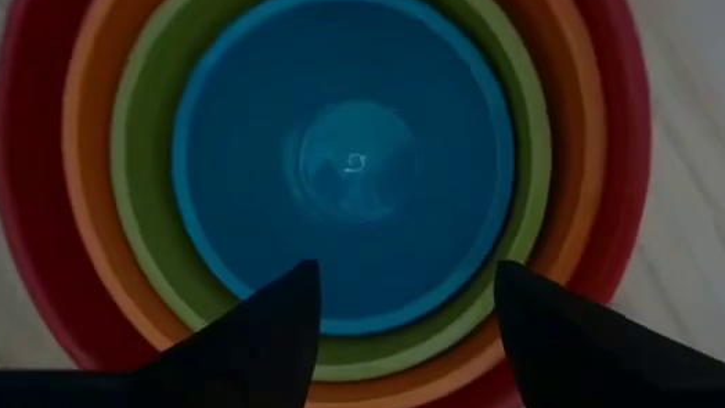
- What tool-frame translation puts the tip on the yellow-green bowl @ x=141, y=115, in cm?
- left: 11.4 cm, up: 2.0 cm, forward: 11.2 cm
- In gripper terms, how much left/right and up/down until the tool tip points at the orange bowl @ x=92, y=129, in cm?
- left: 13.3 cm, up: 1.5 cm
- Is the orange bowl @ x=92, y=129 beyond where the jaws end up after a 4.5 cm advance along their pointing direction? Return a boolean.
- true
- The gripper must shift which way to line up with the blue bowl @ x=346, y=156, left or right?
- left
